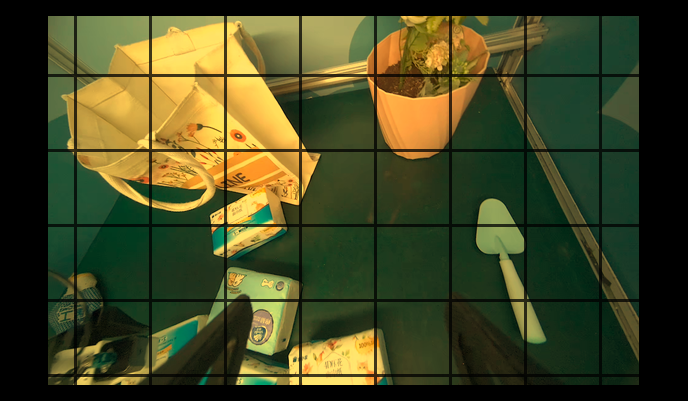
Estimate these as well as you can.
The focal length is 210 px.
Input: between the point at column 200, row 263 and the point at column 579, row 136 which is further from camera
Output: the point at column 200, row 263
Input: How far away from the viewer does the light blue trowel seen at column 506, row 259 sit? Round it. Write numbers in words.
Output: thirty-four centimetres
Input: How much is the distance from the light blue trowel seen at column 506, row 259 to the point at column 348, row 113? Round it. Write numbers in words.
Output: forty-eight centimetres
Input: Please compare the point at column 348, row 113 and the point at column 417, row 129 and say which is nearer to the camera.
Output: the point at column 417, row 129
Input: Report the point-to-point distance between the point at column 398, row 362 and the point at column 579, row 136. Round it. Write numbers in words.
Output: forty-nine centimetres
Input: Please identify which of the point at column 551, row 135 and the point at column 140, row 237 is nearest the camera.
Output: the point at column 551, row 135
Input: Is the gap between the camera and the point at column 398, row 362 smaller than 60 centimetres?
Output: yes
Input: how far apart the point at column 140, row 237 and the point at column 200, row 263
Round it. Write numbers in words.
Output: twenty-three centimetres
